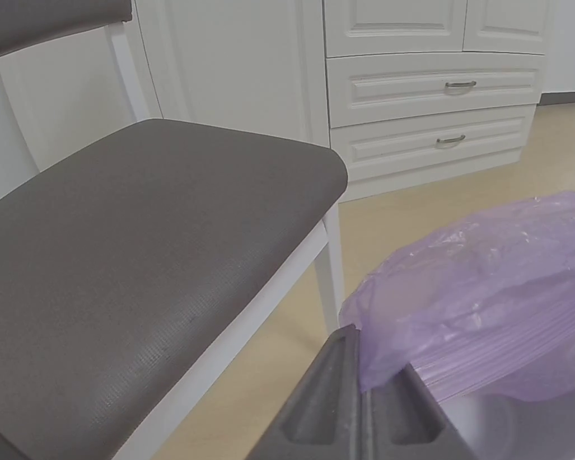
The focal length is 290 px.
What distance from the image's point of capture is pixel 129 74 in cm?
40.1

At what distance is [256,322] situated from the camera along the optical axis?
0.789 feet

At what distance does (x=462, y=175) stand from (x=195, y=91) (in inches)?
35.39

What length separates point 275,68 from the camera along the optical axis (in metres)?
0.60

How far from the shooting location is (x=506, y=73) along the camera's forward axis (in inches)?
25.11

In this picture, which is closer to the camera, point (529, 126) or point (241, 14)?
point (241, 14)

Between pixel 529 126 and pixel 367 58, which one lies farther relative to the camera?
pixel 529 126

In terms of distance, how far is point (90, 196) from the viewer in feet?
0.87

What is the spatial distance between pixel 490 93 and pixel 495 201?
353 millimetres

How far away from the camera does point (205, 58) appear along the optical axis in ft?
1.88

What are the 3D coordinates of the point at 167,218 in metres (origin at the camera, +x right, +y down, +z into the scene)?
(-0.091, -0.007, 0.219)

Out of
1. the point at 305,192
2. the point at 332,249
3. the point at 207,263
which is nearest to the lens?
the point at 207,263

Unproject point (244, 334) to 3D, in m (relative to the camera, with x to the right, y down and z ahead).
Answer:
(-0.035, 0.083, 0.231)

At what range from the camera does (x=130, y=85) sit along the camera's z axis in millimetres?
410

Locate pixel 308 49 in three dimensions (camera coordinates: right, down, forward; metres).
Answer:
(0.031, -0.405, 0.580)

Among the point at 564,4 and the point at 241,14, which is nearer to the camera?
the point at 241,14

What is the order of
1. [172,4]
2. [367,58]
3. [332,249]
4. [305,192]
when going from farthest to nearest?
[367,58] → [172,4] → [332,249] → [305,192]

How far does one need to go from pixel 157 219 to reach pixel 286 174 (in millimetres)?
108

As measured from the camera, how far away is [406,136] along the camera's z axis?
76.1cm

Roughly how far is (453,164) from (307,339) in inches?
29.05

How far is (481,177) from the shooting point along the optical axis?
2.875 feet

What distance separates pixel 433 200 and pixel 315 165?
72.4 centimetres

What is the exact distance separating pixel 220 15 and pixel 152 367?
0.64 m
